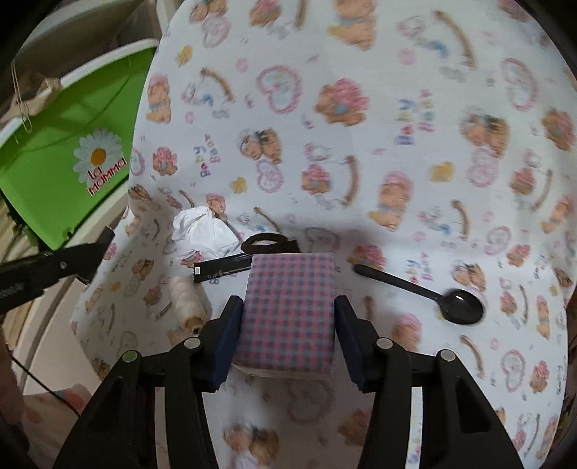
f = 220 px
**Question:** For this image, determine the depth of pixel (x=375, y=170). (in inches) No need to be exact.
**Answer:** It's roughly 5 in from the lens.

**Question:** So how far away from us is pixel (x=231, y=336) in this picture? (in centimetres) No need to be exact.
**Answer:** 9 cm.

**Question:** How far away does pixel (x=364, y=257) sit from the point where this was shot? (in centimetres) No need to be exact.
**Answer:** That's 18 cm.

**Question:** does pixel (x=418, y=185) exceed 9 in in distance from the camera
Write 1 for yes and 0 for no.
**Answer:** 0

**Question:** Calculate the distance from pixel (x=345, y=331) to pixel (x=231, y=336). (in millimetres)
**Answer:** Roughly 50 mm.

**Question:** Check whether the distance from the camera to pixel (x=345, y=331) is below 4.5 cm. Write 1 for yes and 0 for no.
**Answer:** 0

